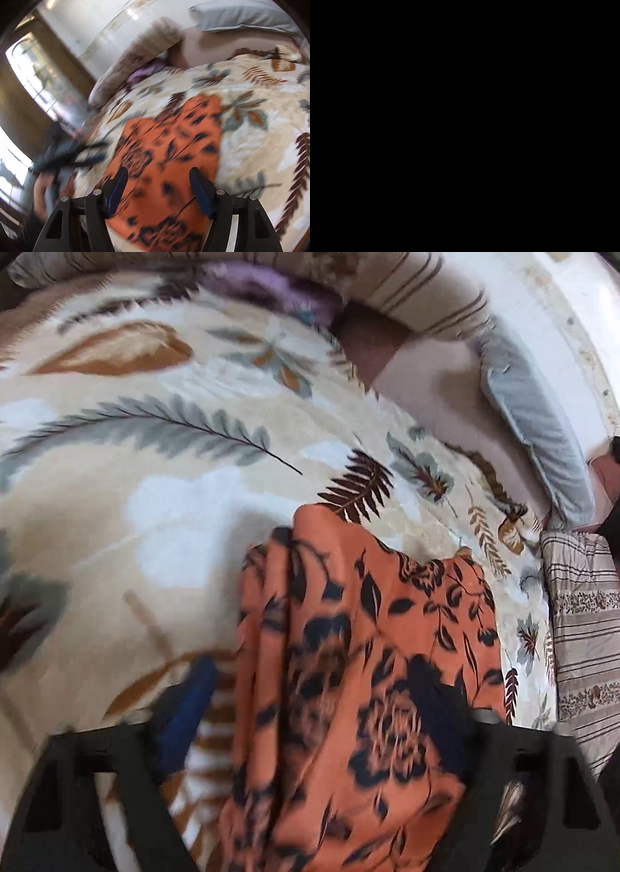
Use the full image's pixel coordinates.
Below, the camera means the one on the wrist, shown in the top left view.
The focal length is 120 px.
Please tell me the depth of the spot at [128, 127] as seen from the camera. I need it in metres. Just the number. 0.296
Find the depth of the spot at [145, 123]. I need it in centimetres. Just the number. 28.1
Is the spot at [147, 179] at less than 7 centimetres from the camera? no
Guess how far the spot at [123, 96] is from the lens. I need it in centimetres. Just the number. 65.1
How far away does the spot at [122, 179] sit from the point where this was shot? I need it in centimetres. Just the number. 10.1
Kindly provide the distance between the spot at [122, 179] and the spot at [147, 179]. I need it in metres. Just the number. 0.079
